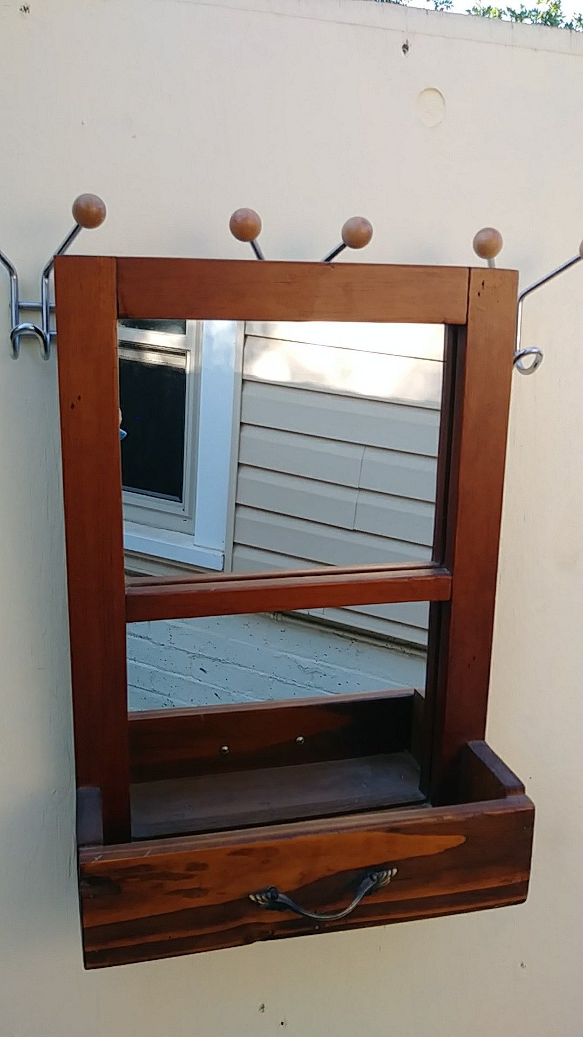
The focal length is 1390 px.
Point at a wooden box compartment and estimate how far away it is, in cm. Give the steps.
Location: (307, 856)
Edges: (80, 854), (528, 801)
Size in the image = √((528 − 80)² + (854 − 801)²) = 451 px
Actual size ≈ 36.0 cm
Distance from the camera = focal length × actual size / size in the image = 1390 × 36.0 / 451 = 111.0 cm
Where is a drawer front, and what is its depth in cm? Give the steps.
Location: (306, 873)
Edges: (82, 910), (530, 845)
Size in the image = √((530 − 82)² + (910 − 845)²) = 453 px
Actual size ≈ 34.9 cm
Distance from the camera = focal length × actual size / size in the image = 1390 × 34.9 / 453 = 107.1 cm
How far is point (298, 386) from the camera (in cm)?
115.9
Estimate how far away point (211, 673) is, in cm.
120.8
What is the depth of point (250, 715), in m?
1.218
